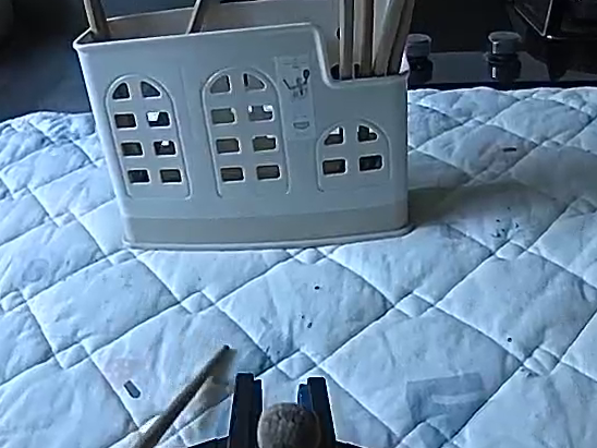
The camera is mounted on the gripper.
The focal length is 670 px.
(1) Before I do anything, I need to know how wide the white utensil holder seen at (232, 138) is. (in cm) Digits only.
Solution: 18.7
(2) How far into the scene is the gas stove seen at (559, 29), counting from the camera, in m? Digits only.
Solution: 0.788
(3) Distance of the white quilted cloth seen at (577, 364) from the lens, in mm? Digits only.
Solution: 307
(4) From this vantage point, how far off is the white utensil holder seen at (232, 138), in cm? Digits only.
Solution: 39.5
